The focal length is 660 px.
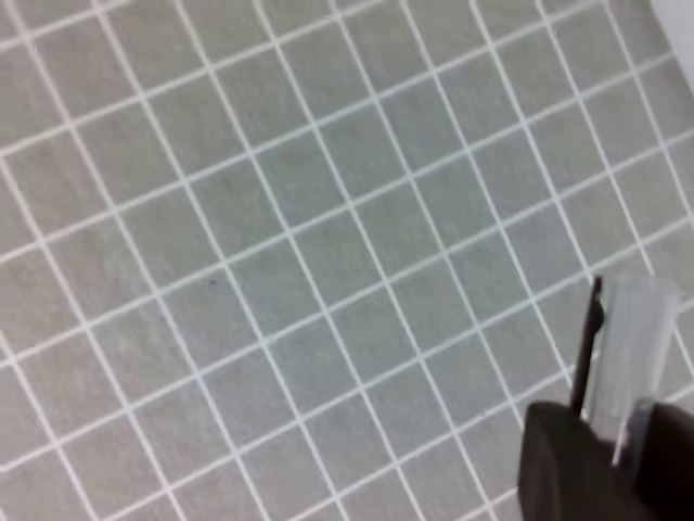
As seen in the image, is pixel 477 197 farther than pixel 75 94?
Yes

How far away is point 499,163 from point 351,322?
0.127m

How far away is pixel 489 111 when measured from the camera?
1.258ft

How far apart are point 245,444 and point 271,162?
15.4 cm

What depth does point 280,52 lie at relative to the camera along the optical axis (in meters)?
0.358

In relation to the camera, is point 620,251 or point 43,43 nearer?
point 43,43

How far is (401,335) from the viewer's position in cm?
37.6

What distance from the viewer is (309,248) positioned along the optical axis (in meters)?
0.364

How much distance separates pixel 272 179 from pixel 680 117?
0.255 metres

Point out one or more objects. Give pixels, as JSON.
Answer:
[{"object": "clear pen cap", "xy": [629, 337]}]

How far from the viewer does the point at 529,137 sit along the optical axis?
0.389 m

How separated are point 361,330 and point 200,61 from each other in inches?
6.65

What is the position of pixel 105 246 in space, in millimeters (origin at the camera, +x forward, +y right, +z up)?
(343, -119, 17)

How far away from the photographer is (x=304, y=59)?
36.0 cm

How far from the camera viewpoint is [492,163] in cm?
38.5

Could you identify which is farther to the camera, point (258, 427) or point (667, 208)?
point (667, 208)

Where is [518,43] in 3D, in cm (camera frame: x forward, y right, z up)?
(38.6, 10.6, 13.7)

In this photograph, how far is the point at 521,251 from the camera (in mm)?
390
